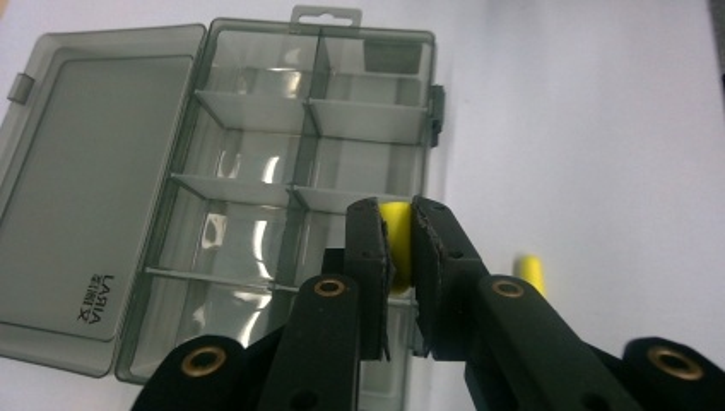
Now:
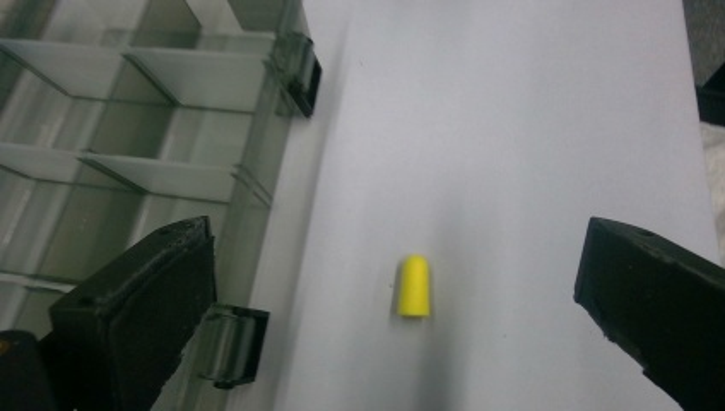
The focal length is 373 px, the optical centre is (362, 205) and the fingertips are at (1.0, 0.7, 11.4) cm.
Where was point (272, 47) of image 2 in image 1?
[426, 98]
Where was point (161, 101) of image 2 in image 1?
[312, 134]
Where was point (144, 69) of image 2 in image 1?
[314, 113]
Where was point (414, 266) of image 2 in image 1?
[532, 263]
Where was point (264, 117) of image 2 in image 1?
[425, 155]
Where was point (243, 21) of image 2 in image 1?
[370, 65]
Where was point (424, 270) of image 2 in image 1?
[540, 266]
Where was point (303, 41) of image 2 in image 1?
[442, 91]
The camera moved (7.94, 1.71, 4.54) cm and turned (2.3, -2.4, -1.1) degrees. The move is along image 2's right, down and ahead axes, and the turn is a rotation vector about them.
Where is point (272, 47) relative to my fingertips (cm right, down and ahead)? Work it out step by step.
Same point in image 1: (426, 98)
Lens distortion: small
With the camera's turn undone = (426, 98) rotated by (-2.3, 2.4, 1.1) degrees = (443, 115)
Shift in x = 443 - 272 = 171 px
Pixels from centre = 443 - 362 = 81 px
Depth = (focal length * move right - pixels from centre * move ahead) / shift = (373 * 7.94 - 81 * 4.54) / 171 = (2961.62 - 367.74) / 171 = 2593.88 / 171 = 15.2 cm
Right of the camera = (x - centre x) * depth / focal length = (272 - 362) * 15.2 / 373 = -3.7 cm
Down from the camera = (y - centre y) * depth / focal length = (47 - 205) * 15.2 / 373 = -6.4 cm
Offset = (right, down, depth) - fingertips = (-3.7, -6.4, 15.2) - (1.0, 0.7, 11.4) = (-4.7, -7.1, 3.8) cm
Between the fingers? no
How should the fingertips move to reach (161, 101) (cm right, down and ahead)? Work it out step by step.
Same point in image 1: (312, 134)
Lens distortion: small
With the camera's turn undone = (312, 134) rotated by (-2.3, 2.4, 1.1) degrees = (329, 149)
Shift in x = 329 - 161 = 168 px
Pixels from centre = 329 - 362 = -33 px
Depth = (focal length * move right - pixels from centre * move ahead) / shift = (373 * 7.94 - (-33) * 4.54) / 168 = (2961.62 - (-149.82)) / 168 = 3111.44 / 168 = 18.5 cm
Right of the camera = (x - centre x) * depth / focal length = (161 - 362) * 18.5 / 373 = -10.0 cm
Down from the camera = (y - centre y) * depth / focal length = (101 - 205) * 18.5 / 373 = -5.2 cm
Offset = (right, down, depth) - fingertips = (-10.0, -5.2, 18.5) - (1.0, 0.7, 11.4) = (-11.0, -5.9, 7.1) cm
Between the fingers? no
